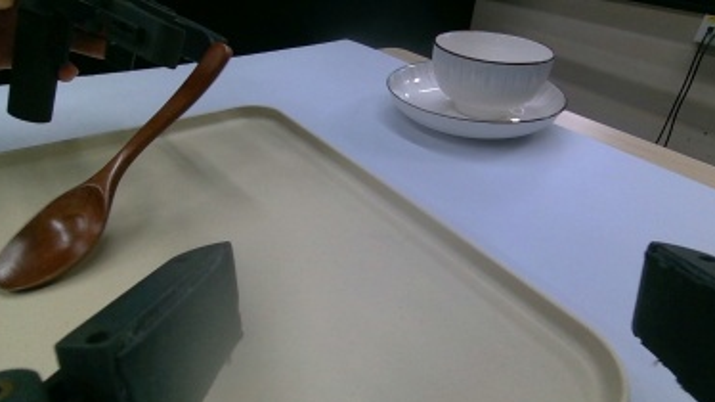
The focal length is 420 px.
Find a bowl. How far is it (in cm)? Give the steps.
Position in the image: (490, 66)
Endpoints: (434, 69), (544, 83)
Size in pixels = √((544 − 434)² + (83 − 69)²) = 111 px
True size ≈ 10.0 cm
Depth = focal length × true size ÷ size in pixels = 420 × 10.0 ÷ 111 = 37.8 cm
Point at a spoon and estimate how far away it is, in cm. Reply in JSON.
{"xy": [58, 238], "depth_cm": 22.8}
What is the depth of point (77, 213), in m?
0.23
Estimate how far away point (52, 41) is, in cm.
25.9
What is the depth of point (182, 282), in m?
0.07
